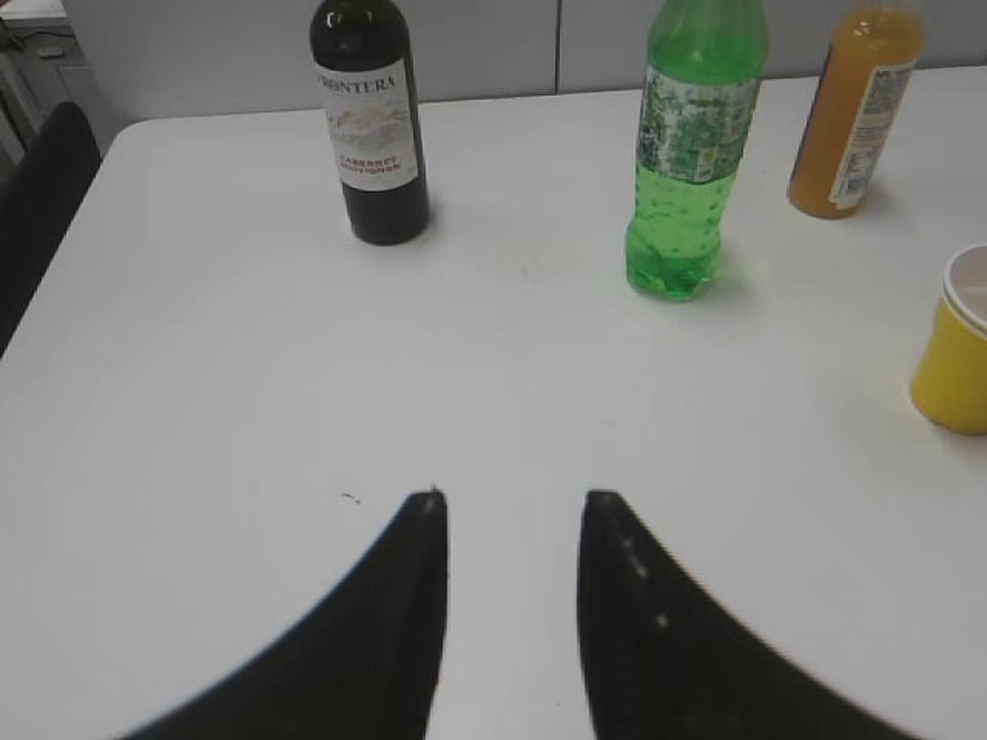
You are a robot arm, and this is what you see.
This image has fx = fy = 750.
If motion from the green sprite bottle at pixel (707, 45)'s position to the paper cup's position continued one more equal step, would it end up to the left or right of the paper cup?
right
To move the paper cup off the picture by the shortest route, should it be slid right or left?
right
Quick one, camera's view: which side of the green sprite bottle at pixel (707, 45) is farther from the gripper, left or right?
right
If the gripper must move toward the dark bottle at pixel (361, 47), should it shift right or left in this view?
left
